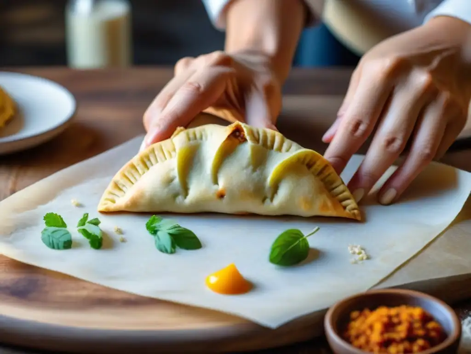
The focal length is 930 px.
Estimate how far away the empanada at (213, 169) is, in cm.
61.6
